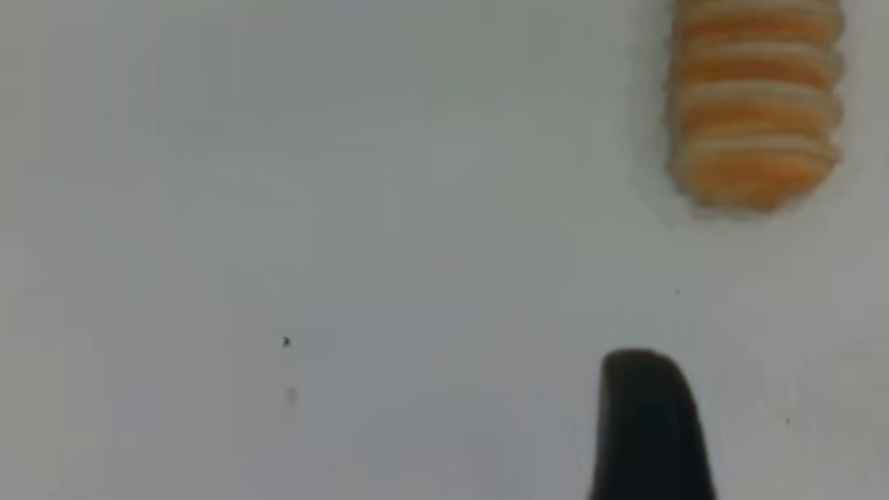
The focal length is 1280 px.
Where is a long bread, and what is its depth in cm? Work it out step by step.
Location: (756, 34)
Opposite edges: (672, 29), (839, 36)
Apparent span = sqrt((839 - 672)**2 + (36 - 29)**2) = 167 px
Real span ~ 6.3 cm
Distance from the camera = focal length * real span / apparent span = 1280 * 6.3 / 167 = 48.3 cm
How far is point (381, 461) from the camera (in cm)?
48.5
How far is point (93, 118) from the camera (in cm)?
54.8
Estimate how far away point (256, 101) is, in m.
0.542
